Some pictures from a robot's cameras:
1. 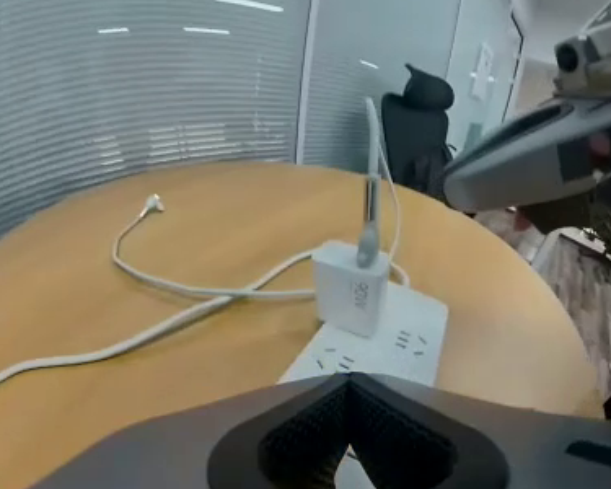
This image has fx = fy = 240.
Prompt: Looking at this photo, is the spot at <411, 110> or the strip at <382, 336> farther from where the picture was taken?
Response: the spot at <411, 110>

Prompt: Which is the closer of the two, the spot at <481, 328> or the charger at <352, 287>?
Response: the charger at <352, 287>

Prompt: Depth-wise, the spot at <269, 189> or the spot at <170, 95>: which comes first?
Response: the spot at <269, 189>

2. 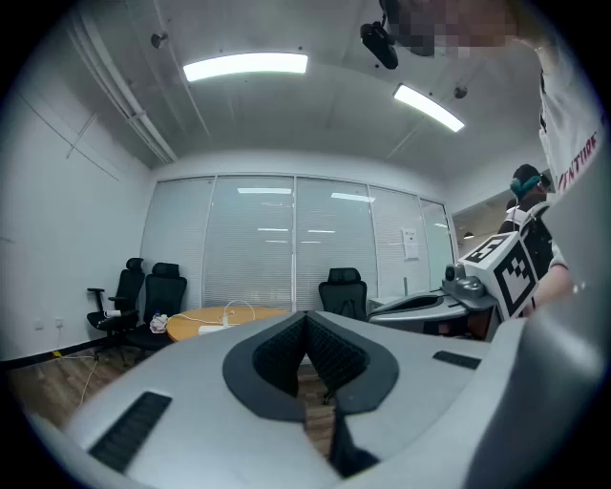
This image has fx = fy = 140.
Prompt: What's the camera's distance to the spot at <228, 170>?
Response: 1.680m

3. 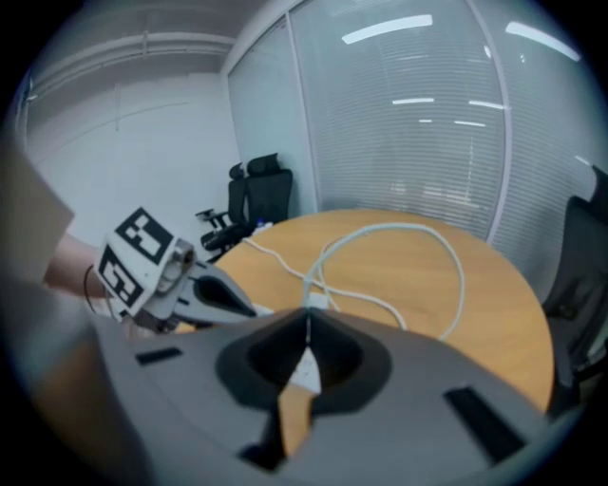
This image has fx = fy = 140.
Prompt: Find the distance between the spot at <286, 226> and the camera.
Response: 0.657m

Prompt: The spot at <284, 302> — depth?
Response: 0.264m

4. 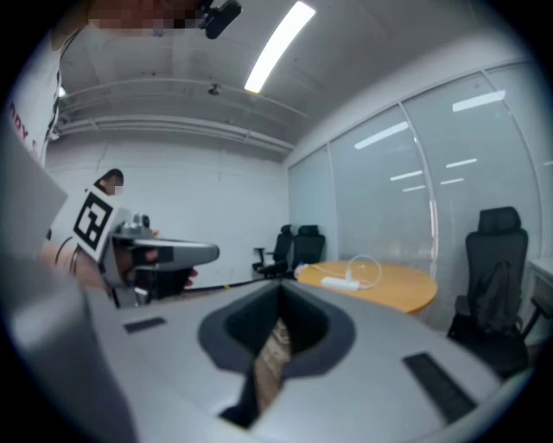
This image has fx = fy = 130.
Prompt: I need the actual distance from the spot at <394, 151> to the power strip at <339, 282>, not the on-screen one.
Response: 1.318m

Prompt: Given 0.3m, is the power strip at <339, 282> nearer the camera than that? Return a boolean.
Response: false

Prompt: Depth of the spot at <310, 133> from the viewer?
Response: 1.984m

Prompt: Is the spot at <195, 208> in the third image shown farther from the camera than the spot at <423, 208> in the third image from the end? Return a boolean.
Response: false

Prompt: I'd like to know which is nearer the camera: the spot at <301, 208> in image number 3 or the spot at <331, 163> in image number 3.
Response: the spot at <331, 163> in image number 3

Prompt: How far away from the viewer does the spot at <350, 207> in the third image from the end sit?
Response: 1.821m

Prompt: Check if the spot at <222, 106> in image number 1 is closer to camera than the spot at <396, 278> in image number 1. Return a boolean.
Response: false

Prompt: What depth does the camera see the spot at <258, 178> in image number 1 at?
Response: 0.586m

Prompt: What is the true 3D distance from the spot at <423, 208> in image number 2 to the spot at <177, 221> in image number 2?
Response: 3.747m

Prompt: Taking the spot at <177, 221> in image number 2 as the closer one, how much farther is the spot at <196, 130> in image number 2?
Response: 0.266m

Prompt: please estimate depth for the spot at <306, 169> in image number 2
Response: 1.833m

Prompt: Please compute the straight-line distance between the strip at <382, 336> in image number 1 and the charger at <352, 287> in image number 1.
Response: 0.047m

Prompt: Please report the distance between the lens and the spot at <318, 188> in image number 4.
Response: 1.893m

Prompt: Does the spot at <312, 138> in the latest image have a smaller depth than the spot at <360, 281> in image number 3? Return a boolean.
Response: false

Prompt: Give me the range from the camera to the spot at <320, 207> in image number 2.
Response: 1.756m

